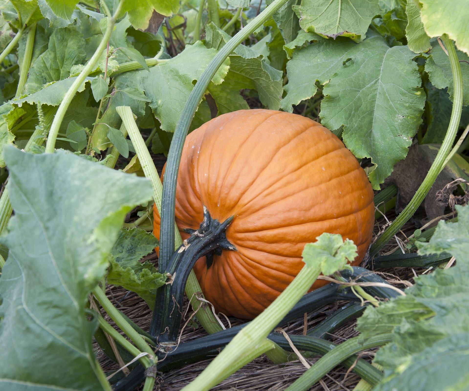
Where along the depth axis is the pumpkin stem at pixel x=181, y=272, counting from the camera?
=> about 83.7 centimetres
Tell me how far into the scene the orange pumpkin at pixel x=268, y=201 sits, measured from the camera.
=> about 87.7 centimetres
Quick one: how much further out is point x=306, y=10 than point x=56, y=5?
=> about 19.2 centimetres
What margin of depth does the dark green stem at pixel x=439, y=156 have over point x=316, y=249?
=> about 19.7 centimetres
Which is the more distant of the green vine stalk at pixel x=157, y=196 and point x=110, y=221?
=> the green vine stalk at pixel x=157, y=196
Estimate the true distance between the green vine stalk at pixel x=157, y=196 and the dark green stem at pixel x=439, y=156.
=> about 40.4 centimetres
